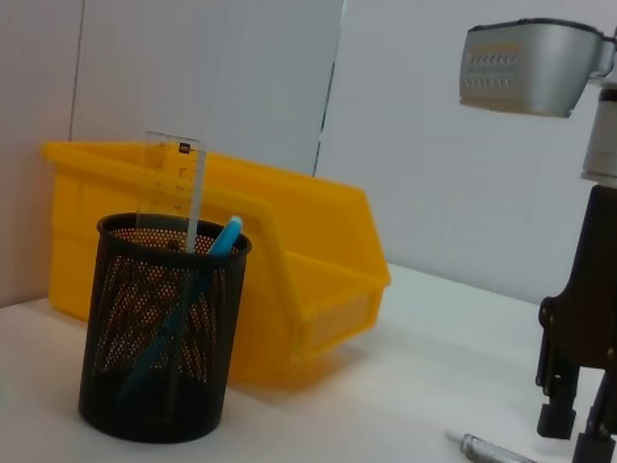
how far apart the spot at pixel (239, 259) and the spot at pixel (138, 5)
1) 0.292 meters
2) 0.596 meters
1)

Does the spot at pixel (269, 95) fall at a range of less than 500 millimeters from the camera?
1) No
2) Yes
1)

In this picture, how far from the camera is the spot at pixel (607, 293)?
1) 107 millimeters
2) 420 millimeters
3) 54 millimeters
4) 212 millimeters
2)

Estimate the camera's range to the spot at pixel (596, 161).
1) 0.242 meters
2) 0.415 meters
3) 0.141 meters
2)

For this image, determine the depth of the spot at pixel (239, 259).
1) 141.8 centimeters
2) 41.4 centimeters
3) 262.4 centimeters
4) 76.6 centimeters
2)

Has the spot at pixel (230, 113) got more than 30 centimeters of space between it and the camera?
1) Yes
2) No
1)

